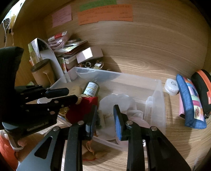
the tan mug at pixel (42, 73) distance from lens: 224 millimeters.
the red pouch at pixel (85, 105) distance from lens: 166 millimeters.
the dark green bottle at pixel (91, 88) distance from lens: 204 millimeters.
